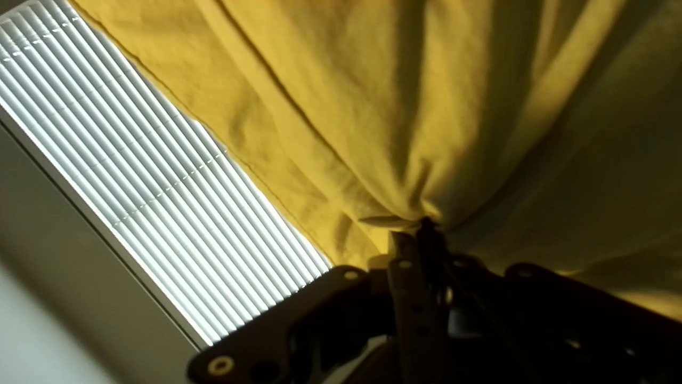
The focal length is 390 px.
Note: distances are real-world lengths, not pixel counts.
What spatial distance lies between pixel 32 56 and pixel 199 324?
4.086ft

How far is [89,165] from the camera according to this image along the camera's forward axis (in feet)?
5.115

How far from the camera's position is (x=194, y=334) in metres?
1.753

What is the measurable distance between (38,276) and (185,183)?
69.5cm

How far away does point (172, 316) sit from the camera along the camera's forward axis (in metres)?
1.726

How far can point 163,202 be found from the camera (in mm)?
1629

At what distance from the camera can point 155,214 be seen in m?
1.634

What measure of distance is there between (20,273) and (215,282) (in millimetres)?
749

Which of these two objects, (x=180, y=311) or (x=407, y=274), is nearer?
(x=407, y=274)

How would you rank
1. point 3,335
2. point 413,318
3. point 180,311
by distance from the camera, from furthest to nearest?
point 180,311 → point 3,335 → point 413,318

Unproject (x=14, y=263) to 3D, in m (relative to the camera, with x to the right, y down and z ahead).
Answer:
(-1.314, 0.276, 1.565)

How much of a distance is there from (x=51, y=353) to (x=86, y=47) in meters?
1.179

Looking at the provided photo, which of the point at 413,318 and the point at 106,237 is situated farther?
the point at 106,237

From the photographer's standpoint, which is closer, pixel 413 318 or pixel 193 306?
pixel 413 318

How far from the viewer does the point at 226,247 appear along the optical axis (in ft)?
5.600

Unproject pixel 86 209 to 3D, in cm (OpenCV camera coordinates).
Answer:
(-103.8, 6.4, 158.5)

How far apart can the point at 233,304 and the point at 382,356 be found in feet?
5.939

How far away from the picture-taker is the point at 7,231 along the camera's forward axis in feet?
5.084

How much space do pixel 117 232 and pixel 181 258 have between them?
273 millimetres

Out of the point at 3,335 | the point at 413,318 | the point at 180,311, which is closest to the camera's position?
the point at 413,318

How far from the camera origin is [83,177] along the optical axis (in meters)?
1.564

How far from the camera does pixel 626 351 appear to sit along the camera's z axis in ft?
0.317

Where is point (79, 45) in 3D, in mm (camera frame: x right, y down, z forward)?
(-994, -561, 1479)
